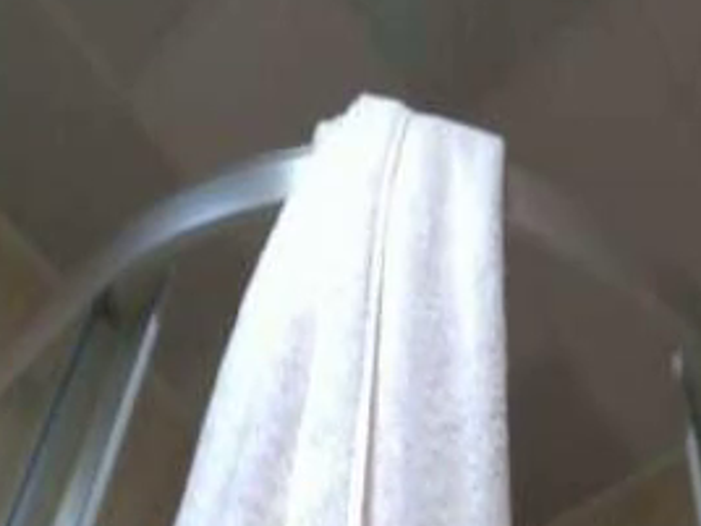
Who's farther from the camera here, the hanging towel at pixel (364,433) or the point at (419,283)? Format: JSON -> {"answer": "point at (419,283)"}
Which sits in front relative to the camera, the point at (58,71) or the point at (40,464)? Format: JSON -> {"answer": "point at (40,464)"}
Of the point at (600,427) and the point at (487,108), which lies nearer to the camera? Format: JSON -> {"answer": "point at (487,108)"}
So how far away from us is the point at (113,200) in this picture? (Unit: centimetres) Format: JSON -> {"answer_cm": 127.7}
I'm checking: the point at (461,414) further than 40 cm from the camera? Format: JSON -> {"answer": true}
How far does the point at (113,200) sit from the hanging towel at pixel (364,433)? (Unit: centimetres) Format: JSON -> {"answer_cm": 87.1}
